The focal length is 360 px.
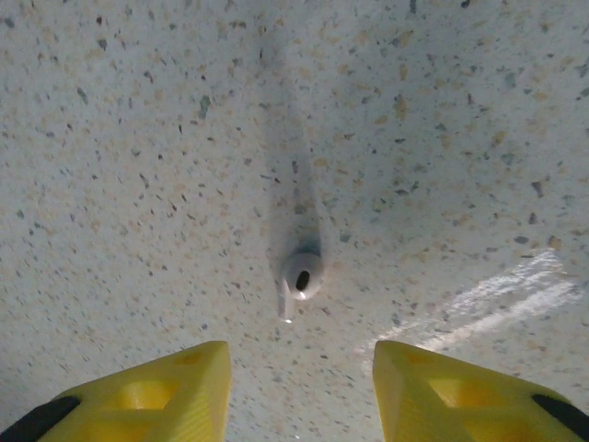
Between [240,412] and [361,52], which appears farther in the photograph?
[240,412]

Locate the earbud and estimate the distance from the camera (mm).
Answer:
(299,274), 112 mm

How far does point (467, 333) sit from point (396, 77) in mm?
85

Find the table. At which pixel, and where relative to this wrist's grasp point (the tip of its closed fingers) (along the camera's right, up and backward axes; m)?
(129, 138), offset (-0.060, 0.065, -0.033)

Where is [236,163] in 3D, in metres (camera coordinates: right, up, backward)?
(-0.019, 0.020, -0.118)

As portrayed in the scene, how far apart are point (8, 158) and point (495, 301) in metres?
0.191

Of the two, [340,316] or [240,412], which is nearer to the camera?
[340,316]

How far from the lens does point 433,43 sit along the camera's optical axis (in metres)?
0.088

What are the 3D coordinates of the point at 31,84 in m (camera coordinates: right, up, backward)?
(-0.094, 0.050, -0.127)

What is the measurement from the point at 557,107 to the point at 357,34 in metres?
0.052

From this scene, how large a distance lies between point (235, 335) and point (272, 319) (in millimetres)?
21

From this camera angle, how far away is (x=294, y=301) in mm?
135

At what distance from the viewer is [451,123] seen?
0.311 ft

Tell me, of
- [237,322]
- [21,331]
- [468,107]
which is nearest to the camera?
[468,107]

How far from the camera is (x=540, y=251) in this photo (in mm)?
102

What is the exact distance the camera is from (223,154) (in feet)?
0.386

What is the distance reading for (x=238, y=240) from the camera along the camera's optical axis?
13.1cm

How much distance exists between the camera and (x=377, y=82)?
0.314ft

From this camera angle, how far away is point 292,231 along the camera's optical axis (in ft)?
0.403
